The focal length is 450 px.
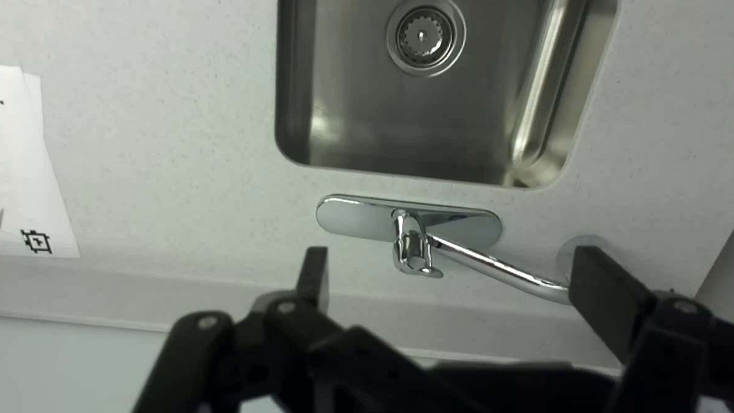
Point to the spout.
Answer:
[494,270]

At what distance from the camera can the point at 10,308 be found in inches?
23.66

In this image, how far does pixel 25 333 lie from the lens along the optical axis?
58.4 centimetres

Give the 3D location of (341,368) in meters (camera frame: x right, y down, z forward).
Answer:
(-0.005, 0.032, 0.088)

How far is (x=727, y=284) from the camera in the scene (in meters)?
0.682

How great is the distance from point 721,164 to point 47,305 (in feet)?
2.967

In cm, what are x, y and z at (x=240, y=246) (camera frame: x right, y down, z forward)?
(-18.3, 5.8, 65.3)

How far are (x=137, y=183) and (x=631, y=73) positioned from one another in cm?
63.9

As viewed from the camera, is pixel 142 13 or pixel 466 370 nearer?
pixel 466 370

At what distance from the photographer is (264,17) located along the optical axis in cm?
51.3

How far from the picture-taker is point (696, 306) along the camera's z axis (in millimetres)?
115

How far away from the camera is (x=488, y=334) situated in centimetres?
64.4

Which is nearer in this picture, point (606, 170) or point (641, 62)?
point (641, 62)

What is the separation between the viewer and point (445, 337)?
0.628 metres

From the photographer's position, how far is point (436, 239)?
559 millimetres

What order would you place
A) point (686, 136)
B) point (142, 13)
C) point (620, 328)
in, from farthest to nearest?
point (686, 136) → point (142, 13) → point (620, 328)

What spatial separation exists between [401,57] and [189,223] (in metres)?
0.399

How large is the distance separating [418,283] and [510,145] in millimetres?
266
